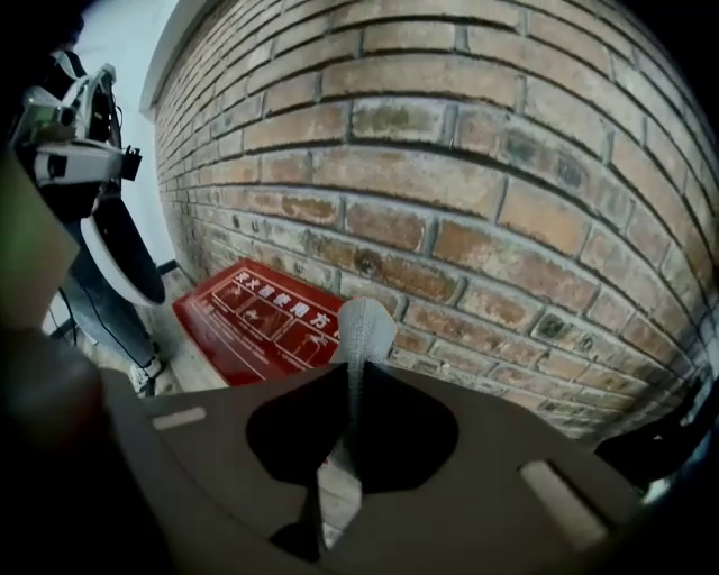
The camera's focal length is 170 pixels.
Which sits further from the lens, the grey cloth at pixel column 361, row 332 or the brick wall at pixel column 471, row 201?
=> the brick wall
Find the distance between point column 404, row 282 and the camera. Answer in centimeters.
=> 23.2 cm
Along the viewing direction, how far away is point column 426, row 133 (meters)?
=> 0.137 m
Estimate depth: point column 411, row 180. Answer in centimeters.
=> 16.8 cm
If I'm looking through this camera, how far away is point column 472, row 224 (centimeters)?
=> 16.0 cm
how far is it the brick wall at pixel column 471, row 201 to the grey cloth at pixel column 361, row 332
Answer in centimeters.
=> 17.2 cm
